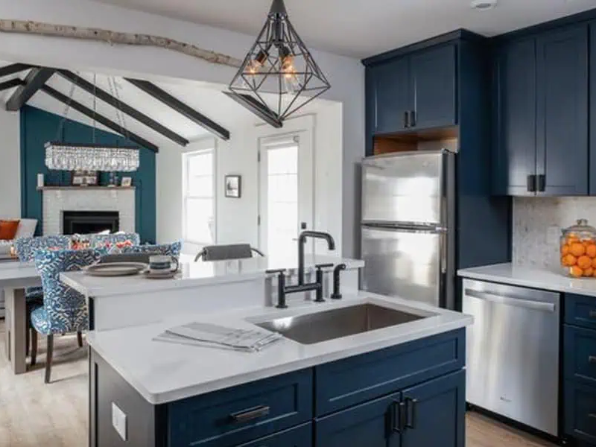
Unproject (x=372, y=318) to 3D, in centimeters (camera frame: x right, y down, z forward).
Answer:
(35, 44, 241)

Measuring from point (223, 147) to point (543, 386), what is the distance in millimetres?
5036

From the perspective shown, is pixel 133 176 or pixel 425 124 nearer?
pixel 425 124

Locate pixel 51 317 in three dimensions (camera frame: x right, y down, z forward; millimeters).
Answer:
(-1795, 685, 3688)

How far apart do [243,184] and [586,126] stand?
4.19 m

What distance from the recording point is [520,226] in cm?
377

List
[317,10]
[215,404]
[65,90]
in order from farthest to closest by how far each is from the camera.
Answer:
[65,90] > [317,10] > [215,404]

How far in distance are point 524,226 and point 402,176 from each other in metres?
1.02

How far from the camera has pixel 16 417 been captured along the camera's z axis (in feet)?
10.5

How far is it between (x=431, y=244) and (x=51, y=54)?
2.53 m

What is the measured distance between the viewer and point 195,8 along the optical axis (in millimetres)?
2941

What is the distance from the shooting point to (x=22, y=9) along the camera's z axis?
263 centimetres

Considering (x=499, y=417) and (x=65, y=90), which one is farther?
(x=65, y=90)

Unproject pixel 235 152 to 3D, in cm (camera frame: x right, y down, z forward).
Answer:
(-82, -93, 666)

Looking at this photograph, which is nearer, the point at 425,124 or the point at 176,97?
the point at 425,124

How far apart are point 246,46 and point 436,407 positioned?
8.40 ft

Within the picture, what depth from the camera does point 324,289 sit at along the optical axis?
8.17ft

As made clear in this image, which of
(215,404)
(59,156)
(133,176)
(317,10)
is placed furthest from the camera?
(133,176)

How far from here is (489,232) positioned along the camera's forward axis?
3.65m

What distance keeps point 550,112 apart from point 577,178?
451 millimetres

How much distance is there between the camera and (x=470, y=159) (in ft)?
11.3

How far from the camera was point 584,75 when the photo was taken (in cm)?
305

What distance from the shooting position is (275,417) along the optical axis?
1.51m
